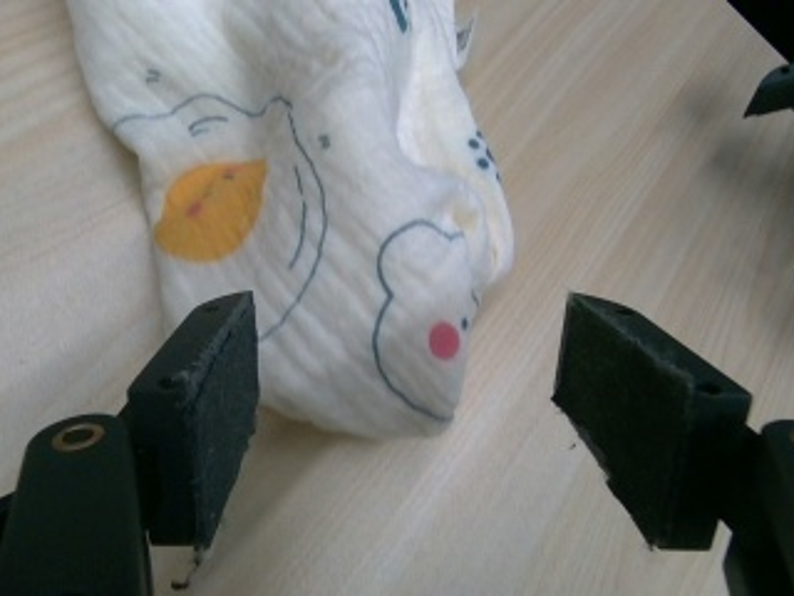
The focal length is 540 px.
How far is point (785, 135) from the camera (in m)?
0.29
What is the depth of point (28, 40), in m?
0.15
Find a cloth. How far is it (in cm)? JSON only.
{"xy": [286, 110], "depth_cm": 13.0}
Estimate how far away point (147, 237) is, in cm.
14.7
